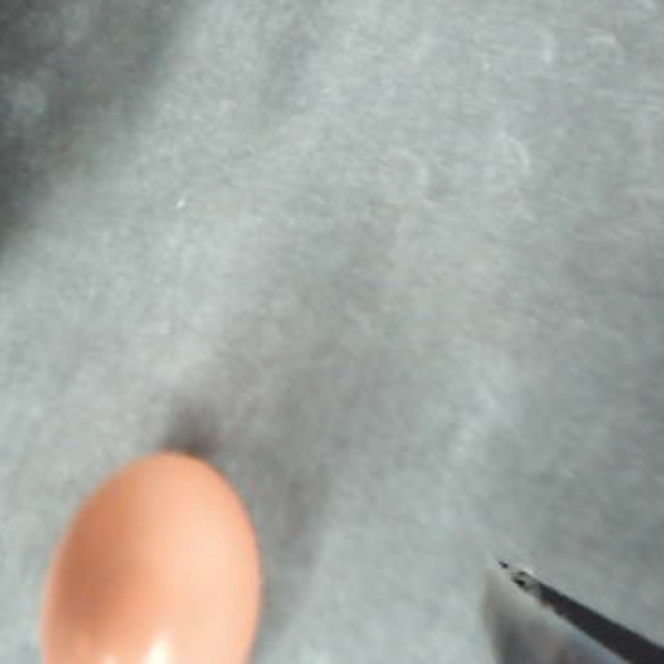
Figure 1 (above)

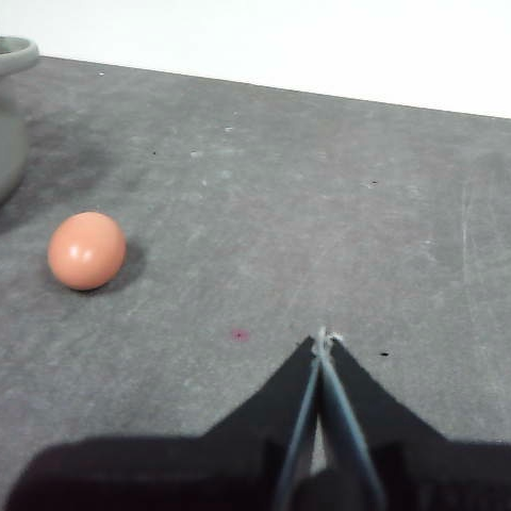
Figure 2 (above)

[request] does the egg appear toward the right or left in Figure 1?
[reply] left
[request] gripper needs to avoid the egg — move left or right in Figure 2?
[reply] right
